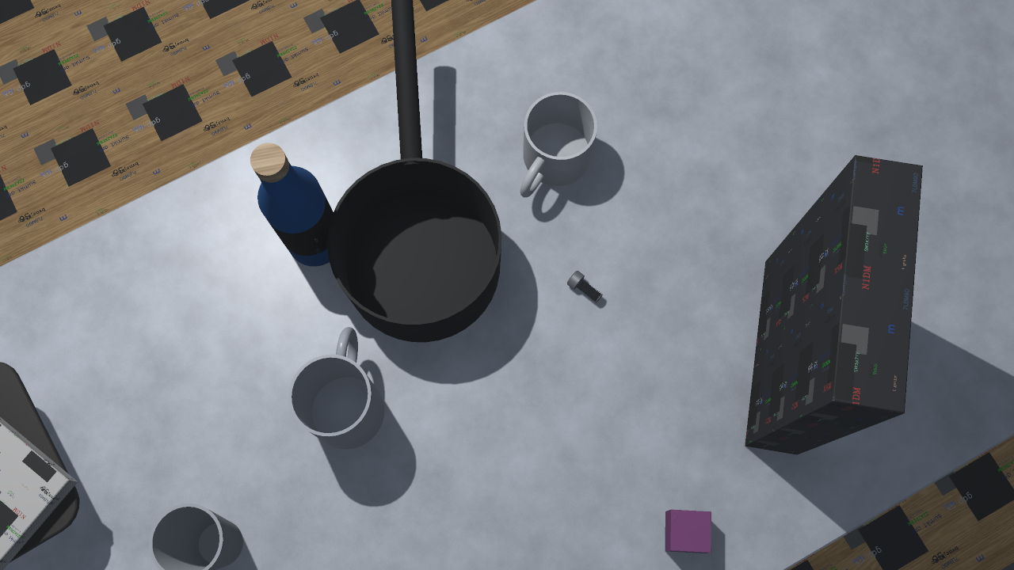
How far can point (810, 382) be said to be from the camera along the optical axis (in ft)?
2.800

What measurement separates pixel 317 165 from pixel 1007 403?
2.504ft

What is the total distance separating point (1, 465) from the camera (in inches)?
38.21

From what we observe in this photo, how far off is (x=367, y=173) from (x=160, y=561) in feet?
1.340

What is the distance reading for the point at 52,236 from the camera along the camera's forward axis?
70.02 inches

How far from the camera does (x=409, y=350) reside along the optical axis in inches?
43.31

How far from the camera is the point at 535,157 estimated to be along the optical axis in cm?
109.5

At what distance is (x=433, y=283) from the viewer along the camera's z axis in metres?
1.114

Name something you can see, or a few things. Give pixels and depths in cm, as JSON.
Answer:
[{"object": "pot", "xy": [415, 228], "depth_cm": 113.0}, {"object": "bolt", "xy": [583, 286], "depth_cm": 110.3}]

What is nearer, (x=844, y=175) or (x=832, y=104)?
(x=844, y=175)

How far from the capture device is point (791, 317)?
3.145 ft

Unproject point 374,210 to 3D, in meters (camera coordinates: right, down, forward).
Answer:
(-0.142, -0.080, 1.131)

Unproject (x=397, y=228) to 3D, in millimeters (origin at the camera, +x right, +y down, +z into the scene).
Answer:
(-117, -60, 1130)

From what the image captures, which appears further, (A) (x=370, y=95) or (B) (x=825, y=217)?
(A) (x=370, y=95)

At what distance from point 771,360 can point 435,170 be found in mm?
380

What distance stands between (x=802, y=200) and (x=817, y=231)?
235 mm

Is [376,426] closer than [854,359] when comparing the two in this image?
No

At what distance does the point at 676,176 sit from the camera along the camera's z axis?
1.149 meters
